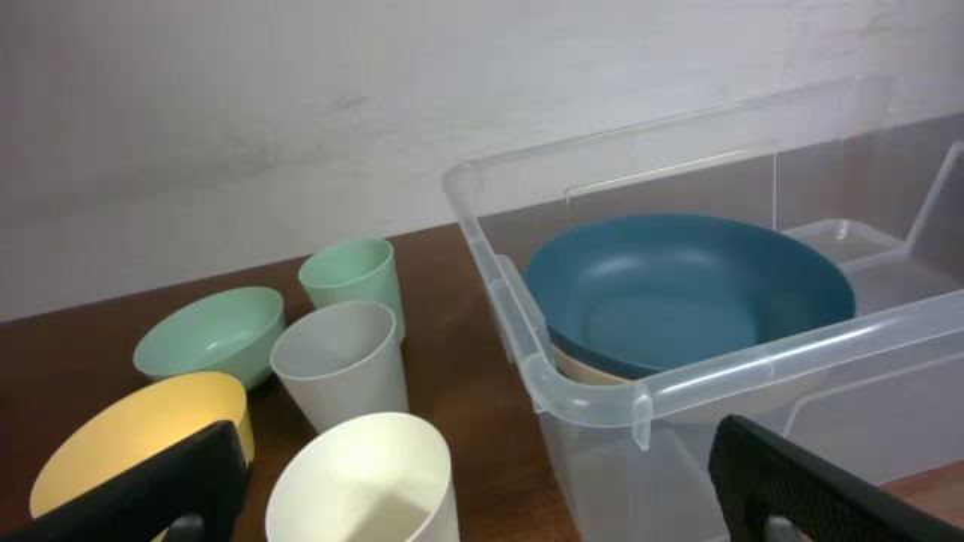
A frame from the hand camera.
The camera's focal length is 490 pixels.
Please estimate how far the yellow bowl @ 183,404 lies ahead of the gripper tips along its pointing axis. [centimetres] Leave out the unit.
19.3

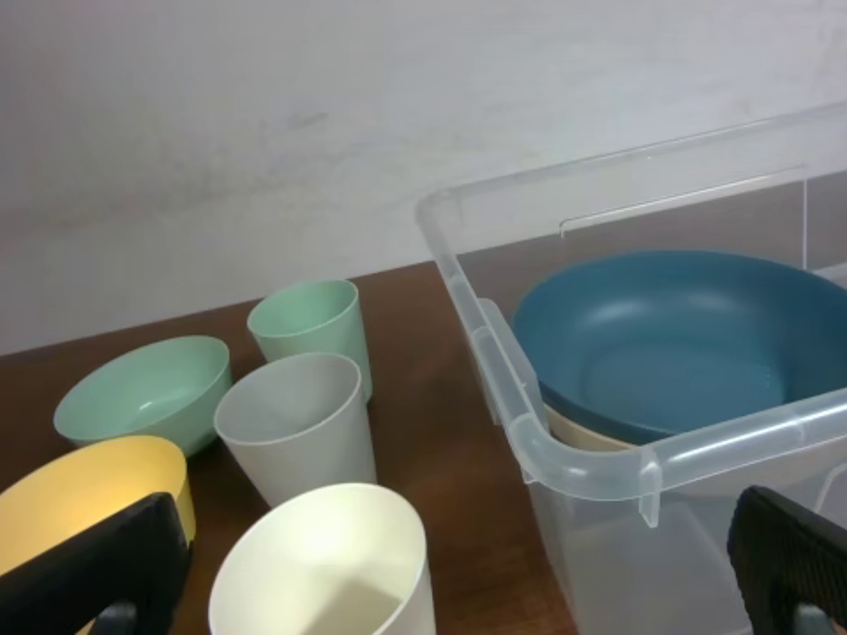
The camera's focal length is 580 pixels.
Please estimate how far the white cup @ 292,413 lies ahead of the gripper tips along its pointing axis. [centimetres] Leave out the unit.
20.3

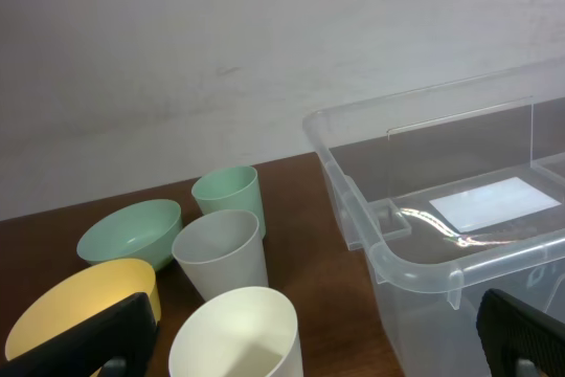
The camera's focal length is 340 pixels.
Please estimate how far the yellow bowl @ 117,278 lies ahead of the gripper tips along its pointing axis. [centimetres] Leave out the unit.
19.5

